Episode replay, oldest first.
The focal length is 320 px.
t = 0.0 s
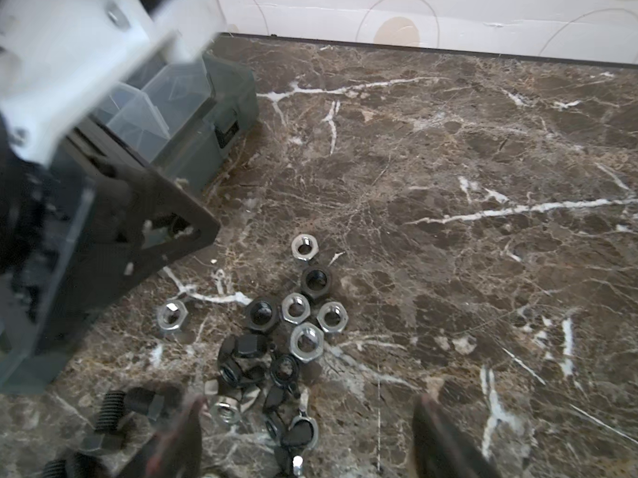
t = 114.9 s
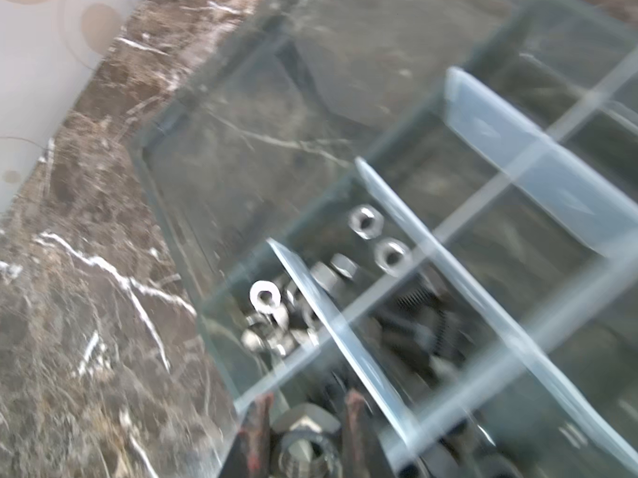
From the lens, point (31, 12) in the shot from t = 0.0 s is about 0.092 m away.
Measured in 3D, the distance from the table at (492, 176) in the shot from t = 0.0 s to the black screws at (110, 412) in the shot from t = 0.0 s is 0.348 m.
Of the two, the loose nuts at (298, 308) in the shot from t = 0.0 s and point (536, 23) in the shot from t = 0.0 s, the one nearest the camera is the loose nuts at (298, 308) in the shot from t = 0.0 s.
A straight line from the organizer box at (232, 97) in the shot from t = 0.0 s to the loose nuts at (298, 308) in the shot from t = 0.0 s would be 0.182 m long.
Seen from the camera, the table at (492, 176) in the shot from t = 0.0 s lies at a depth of 0.297 m.
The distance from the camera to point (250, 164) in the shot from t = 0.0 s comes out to 0.308 m.
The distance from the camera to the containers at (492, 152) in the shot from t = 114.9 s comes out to 0.214 m.
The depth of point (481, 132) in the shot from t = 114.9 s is 0.209 m.
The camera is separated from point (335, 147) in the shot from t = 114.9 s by 0.264 m.
